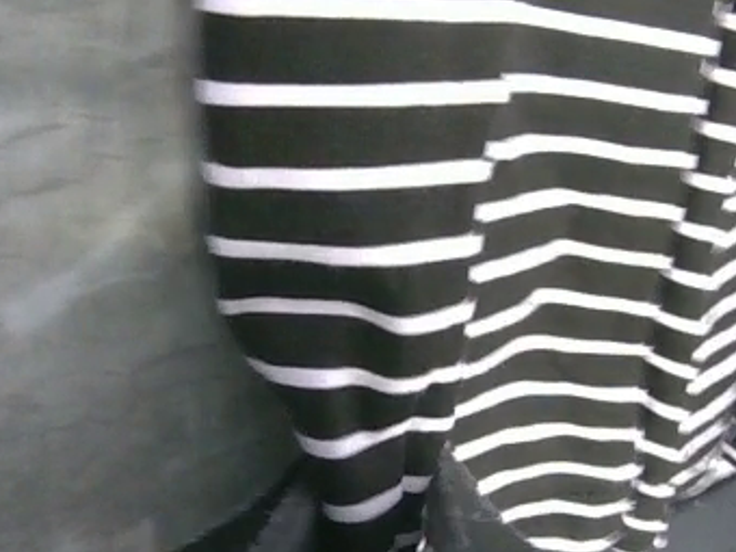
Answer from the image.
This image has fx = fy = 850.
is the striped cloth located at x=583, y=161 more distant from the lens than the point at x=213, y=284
Yes.
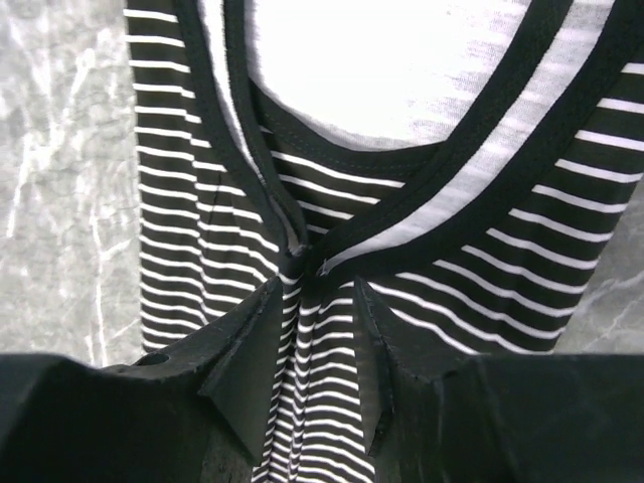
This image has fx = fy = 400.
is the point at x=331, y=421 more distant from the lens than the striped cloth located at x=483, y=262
Yes.
